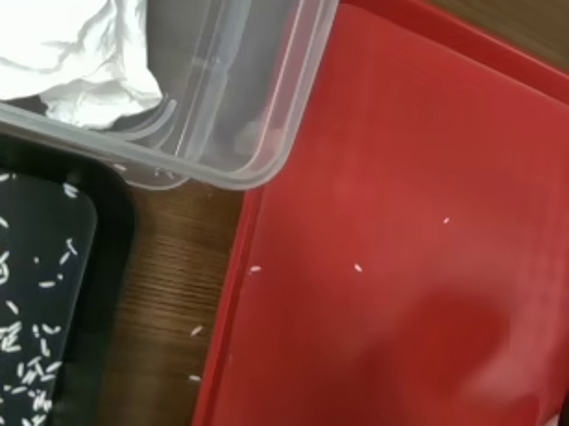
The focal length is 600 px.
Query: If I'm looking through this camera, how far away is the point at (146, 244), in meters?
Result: approx. 0.291 m
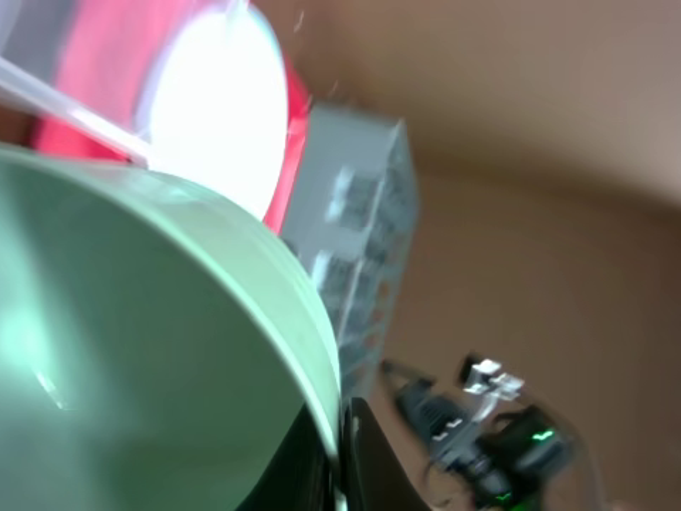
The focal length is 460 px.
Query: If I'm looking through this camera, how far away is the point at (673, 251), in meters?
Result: approx. 0.969 m
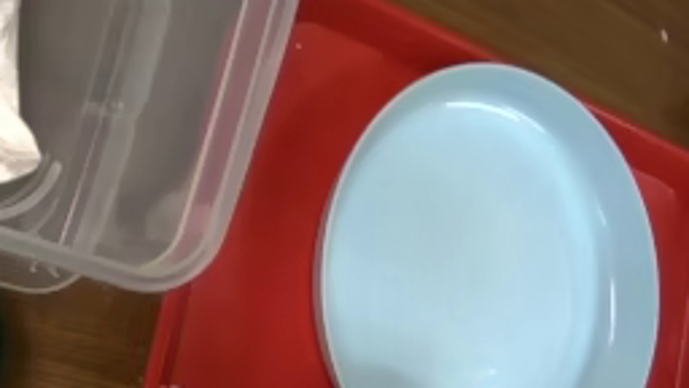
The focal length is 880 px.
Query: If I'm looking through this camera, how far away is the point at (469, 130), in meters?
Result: approx. 0.393 m
